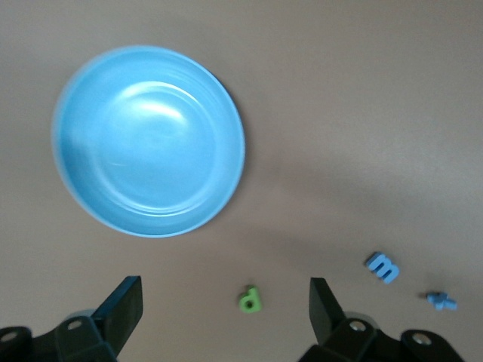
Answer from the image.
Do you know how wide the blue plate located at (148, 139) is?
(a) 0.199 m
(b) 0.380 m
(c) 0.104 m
a
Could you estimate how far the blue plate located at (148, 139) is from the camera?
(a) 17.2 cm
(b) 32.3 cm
b
